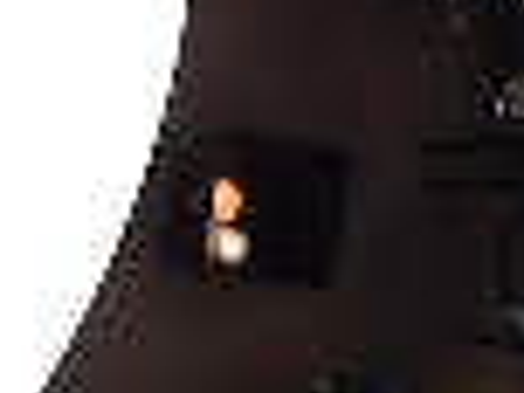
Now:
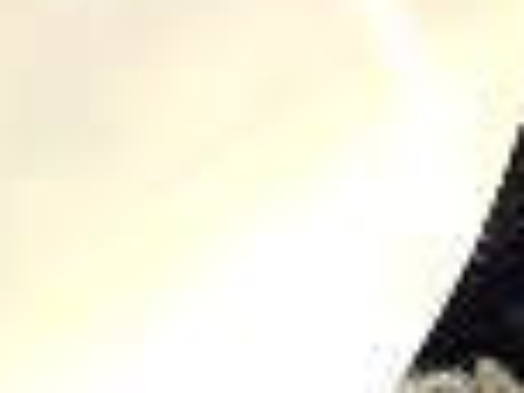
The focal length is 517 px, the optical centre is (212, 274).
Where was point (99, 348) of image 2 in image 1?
out of view
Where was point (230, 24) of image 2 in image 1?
out of view
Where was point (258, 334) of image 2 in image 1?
out of view
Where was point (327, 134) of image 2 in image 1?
out of view
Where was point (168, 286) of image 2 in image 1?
out of view
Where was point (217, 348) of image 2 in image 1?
out of view
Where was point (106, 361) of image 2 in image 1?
out of view
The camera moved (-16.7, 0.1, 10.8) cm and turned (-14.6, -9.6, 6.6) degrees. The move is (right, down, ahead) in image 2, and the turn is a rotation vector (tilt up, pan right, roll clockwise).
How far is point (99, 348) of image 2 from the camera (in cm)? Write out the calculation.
Same point in image 1: out of view, so can't triangulate
Estimated depth: about 18.0 cm
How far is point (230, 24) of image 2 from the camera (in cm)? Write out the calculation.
Same point in image 1: out of view, so can't triangulate
Estimated depth: about 15.9 cm
